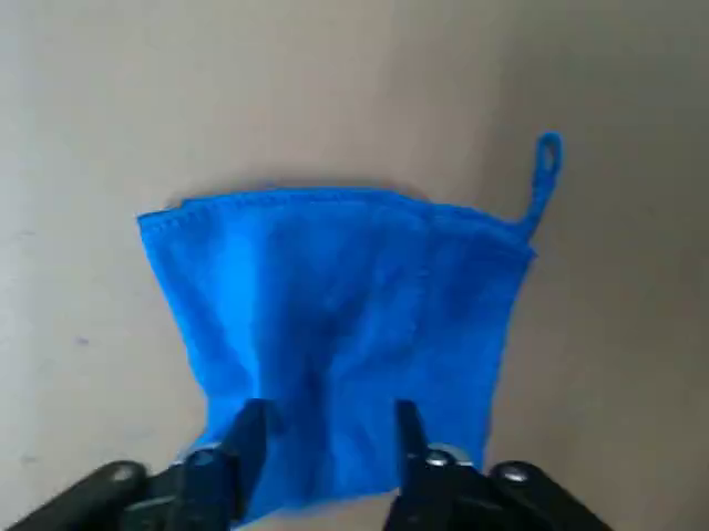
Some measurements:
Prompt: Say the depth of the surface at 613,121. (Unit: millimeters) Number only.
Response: 205

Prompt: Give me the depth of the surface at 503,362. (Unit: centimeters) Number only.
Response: 22.6

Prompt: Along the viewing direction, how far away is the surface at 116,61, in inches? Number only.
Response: 5.9

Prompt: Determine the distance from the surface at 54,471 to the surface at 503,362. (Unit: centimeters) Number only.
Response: 21.3

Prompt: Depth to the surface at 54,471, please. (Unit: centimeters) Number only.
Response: 18.0

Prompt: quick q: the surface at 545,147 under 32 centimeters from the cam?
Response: yes

